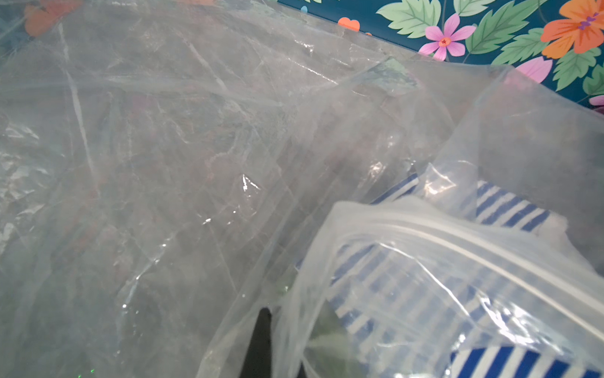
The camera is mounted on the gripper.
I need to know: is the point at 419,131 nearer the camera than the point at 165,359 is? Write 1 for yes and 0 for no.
0
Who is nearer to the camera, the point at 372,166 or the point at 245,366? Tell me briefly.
The point at 245,366 is in front.
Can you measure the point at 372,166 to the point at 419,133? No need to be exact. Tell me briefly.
Straight line: 0.08 m.
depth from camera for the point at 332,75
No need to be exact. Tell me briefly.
0.29 m or so.
